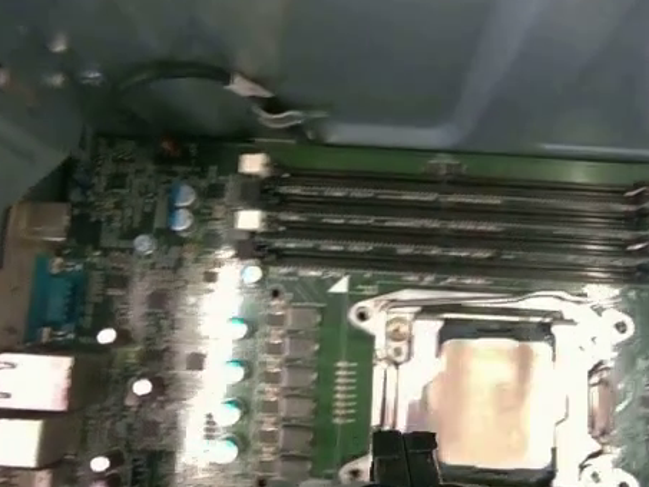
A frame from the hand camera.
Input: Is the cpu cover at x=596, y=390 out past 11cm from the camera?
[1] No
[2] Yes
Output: [2] Yes
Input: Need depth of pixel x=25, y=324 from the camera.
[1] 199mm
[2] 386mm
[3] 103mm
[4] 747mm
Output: [1] 199mm
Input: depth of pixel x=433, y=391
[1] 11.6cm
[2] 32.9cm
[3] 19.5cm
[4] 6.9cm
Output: [3] 19.5cm
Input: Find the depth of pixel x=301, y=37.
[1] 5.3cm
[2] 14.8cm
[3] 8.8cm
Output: [2] 14.8cm
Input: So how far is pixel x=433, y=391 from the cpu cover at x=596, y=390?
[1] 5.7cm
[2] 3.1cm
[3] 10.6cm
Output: [1] 5.7cm
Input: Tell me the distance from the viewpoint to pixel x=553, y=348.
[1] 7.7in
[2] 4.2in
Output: [1] 7.7in
